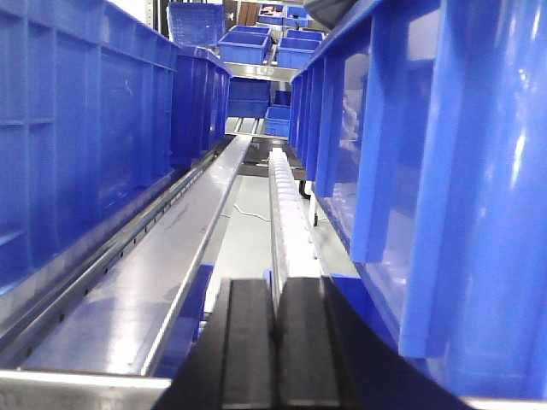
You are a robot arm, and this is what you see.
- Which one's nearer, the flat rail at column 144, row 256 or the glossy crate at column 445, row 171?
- the glossy crate
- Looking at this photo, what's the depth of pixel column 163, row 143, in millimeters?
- 522 millimeters
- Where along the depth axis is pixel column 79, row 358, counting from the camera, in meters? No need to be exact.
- 0.19 meters
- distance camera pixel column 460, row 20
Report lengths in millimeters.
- 150 millimeters
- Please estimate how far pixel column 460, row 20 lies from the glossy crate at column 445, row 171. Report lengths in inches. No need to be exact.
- 2 inches
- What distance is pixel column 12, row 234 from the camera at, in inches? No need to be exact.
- 9 inches
